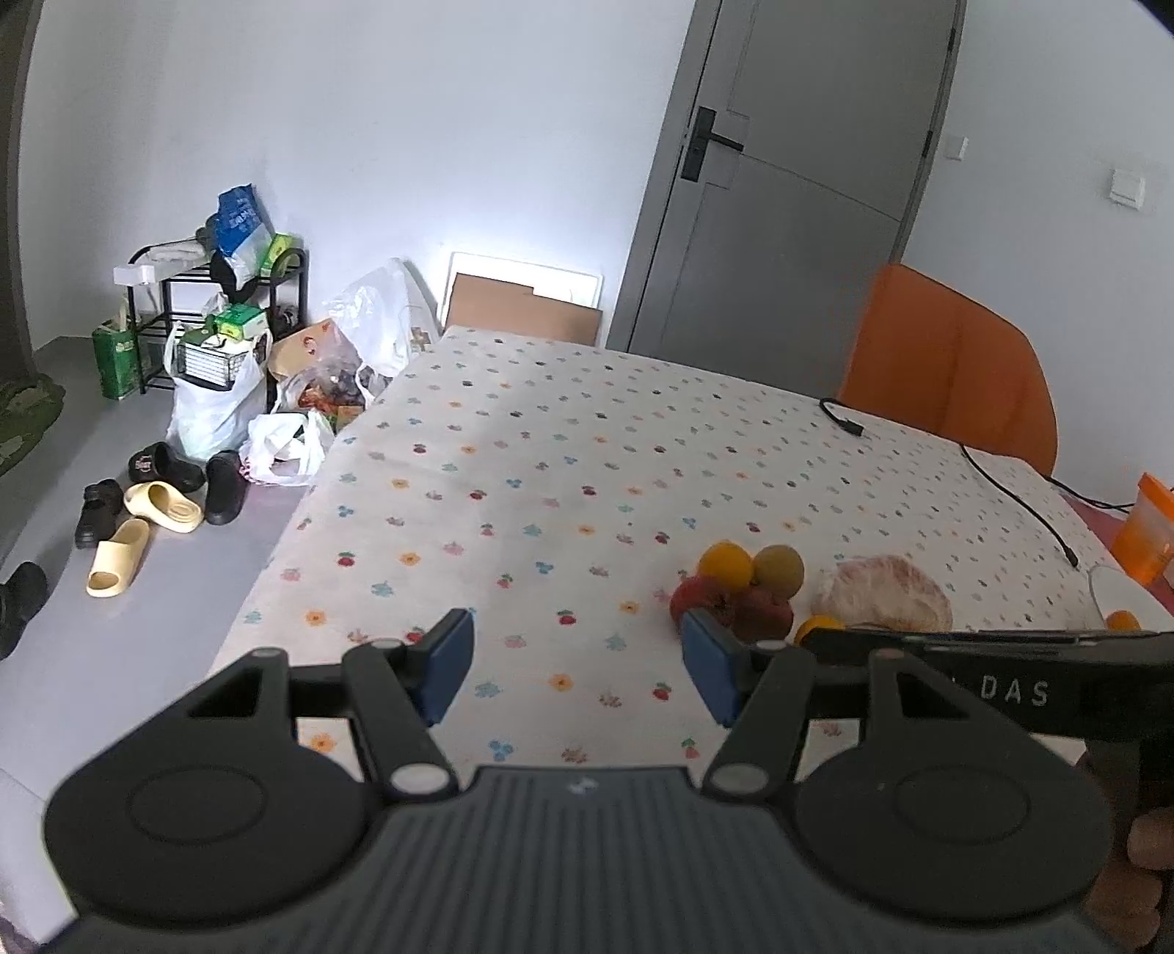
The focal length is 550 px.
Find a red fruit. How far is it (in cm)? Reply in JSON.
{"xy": [698, 591], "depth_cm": 20.3}
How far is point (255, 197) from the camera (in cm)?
131.2
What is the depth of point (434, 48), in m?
1.136
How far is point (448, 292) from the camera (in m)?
1.534
